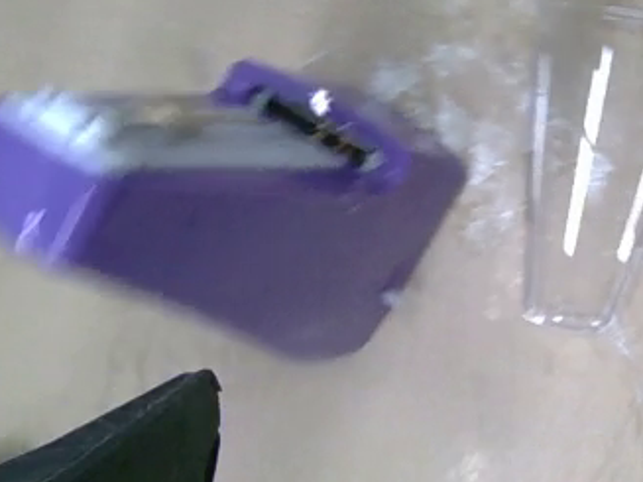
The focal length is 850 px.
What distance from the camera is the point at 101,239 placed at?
20.6 cm

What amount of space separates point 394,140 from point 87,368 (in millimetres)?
198

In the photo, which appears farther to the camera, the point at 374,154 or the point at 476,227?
the point at 476,227

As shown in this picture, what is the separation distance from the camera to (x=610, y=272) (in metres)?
0.35

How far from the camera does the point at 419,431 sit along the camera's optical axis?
0.37 metres

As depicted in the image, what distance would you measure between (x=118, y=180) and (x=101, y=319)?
23.4 centimetres

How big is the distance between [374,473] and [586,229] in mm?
143

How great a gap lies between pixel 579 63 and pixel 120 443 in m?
0.30

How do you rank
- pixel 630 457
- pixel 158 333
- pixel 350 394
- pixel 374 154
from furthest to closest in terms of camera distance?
1. pixel 158 333
2. pixel 350 394
3. pixel 630 457
4. pixel 374 154

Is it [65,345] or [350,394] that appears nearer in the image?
[350,394]

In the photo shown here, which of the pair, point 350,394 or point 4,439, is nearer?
point 350,394

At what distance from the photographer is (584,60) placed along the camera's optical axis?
1.181 ft

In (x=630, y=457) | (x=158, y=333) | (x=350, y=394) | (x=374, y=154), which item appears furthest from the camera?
(x=158, y=333)

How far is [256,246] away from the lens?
261 mm

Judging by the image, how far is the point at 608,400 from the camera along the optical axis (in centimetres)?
34.6

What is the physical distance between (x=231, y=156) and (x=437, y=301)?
0.514ft

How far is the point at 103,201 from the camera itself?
0.20 m

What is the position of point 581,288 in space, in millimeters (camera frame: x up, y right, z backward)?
(-20, 112, -354)

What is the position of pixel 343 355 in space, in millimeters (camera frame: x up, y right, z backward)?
(-49, 11, -370)

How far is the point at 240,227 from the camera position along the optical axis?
0.815 ft

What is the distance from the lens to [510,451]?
14.11 inches

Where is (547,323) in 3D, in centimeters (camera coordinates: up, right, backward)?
(-3.6, 9.8, -35.7)

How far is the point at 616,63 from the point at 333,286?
0.524ft
